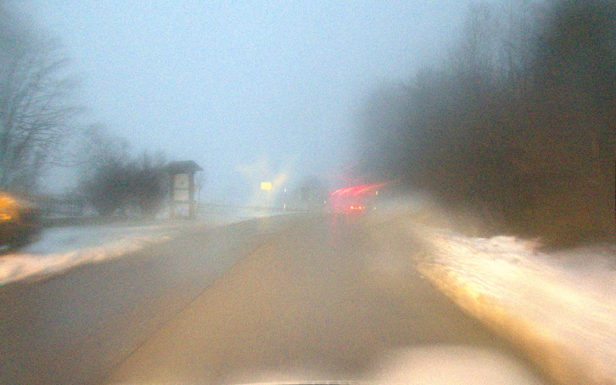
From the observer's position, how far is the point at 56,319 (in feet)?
19.9

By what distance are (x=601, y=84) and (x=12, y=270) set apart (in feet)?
43.4

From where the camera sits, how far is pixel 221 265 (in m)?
10.8

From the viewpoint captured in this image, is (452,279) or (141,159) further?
(141,159)

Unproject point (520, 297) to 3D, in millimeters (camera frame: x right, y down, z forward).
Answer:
(2707, 1350, 6757)

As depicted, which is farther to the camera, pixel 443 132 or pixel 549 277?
pixel 443 132

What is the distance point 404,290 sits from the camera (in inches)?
314

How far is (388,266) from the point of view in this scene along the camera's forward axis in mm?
10718

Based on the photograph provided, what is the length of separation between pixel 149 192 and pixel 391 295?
734 inches

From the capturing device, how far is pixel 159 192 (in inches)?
958

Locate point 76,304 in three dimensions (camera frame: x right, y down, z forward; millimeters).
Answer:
(-3112, 1446, 6817)

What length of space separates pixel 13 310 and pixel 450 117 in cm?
1616

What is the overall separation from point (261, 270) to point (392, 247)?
583cm

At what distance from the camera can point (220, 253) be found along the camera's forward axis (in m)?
12.7

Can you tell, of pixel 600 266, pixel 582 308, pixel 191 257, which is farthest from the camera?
pixel 191 257

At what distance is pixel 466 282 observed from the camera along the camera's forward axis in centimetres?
776

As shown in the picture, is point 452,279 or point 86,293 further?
point 452,279

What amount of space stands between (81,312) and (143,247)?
24.4 feet

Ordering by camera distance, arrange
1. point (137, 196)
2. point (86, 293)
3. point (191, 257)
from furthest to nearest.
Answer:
point (137, 196) > point (191, 257) > point (86, 293)

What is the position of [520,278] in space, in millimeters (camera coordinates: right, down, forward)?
(3416, 1393, 8513)

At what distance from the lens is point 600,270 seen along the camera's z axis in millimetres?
8888

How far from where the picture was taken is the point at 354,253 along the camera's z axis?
12.7 metres

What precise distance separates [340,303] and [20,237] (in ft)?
25.0
